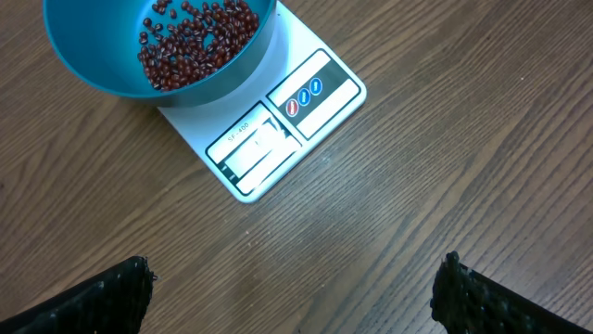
The sideways correction needed to align the end effector with the blue bowl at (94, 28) is 162 mm to the left.
Measured at the fingertips, my distance to the white scale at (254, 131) is 186 mm.
Only counting the approach direction, the blue bowl is forward of the fingertip plane by 190 mm.
